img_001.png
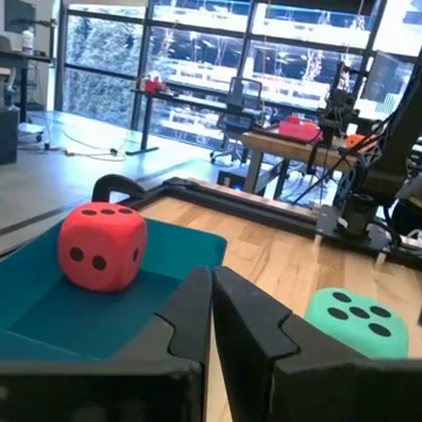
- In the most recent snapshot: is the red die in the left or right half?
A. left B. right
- A.
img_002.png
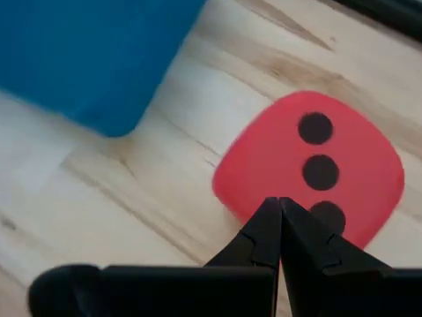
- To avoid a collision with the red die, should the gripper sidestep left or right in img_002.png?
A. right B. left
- B.
